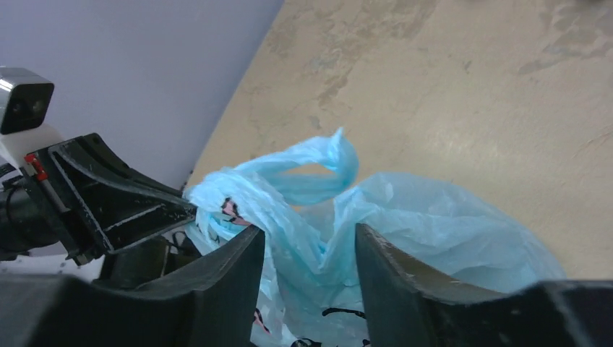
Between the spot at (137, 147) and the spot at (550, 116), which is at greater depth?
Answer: spot at (137, 147)
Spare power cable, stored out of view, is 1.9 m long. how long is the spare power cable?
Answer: 1.9 m
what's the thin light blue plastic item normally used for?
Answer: carrying or holding things
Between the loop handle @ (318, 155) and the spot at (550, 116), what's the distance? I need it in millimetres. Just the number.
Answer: 227
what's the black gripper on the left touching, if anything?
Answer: a light blue plastic bag
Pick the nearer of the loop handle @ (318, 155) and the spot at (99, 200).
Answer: loop handle @ (318, 155)
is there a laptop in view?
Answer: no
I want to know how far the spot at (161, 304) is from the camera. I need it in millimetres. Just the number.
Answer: 48
